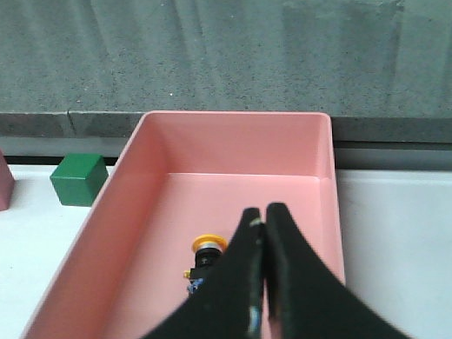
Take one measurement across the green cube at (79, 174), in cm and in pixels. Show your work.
Real span ≈ 6.6 cm
Opposite edges: (79, 154), (79, 205)
Span in the image = 205 - 154 = 51 px
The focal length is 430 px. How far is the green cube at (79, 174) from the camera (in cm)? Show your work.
Distance from the camera = focal length × real span / span in the image = 430 × 6.6 / 51 = 55.6 cm
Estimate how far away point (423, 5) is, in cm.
88.2
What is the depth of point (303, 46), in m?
0.733
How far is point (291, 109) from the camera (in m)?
0.566
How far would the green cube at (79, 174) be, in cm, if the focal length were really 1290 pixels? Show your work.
Distance from the camera = focal length × real span / span in the image = 1290 × 6.6 / 51 = 166.9 cm
